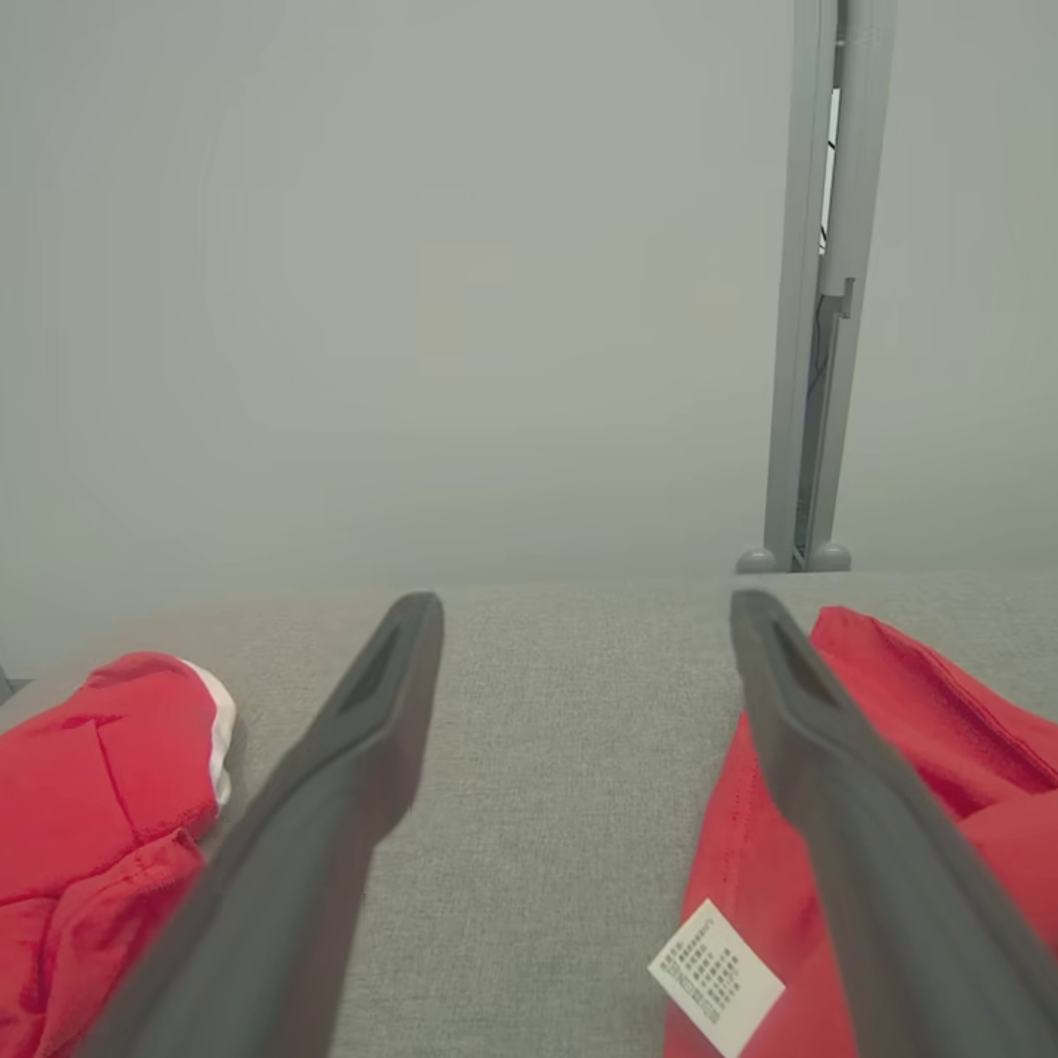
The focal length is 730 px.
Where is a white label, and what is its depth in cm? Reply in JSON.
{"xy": [711, 974], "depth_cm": 19.4}
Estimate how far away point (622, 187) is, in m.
0.585
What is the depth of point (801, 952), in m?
0.200
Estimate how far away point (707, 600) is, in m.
0.425
